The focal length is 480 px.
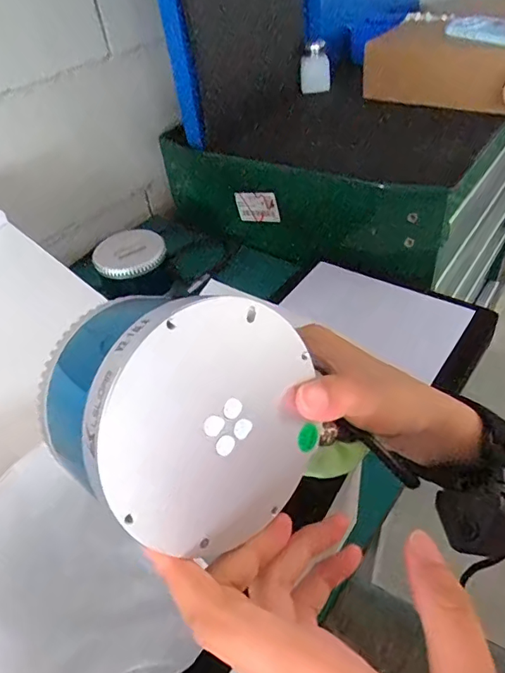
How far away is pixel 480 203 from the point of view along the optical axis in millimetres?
1053

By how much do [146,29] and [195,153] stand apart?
19.9 cm

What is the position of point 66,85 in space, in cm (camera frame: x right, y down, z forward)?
(-26.7, -36.0, 68.6)

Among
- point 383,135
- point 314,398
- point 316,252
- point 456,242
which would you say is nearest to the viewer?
point 314,398

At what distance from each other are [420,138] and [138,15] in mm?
509

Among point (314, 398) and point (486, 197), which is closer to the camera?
point (314, 398)

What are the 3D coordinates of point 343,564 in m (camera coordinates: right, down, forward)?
(0.042, 0.106, 0.221)

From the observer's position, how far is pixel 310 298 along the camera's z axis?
0.705 metres

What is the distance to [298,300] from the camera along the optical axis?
717 millimetres

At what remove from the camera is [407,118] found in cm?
83.1

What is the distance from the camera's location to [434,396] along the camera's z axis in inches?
10.63

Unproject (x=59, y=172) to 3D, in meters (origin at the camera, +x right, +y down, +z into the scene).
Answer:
(-0.291, -0.247, 0.719)

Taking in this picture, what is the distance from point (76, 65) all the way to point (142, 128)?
0.137 m

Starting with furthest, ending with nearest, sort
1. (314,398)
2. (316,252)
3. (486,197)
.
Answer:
(486,197)
(316,252)
(314,398)

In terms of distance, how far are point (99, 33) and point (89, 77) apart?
0.060m

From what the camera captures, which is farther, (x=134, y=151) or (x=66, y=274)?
(x=134, y=151)

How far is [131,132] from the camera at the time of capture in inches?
30.88

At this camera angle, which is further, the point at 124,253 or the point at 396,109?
the point at 396,109

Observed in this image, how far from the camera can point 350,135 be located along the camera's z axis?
3.177ft

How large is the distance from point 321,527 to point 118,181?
2.395 ft

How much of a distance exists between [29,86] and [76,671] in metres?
0.685

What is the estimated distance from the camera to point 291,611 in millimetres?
193

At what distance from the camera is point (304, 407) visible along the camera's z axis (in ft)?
0.665
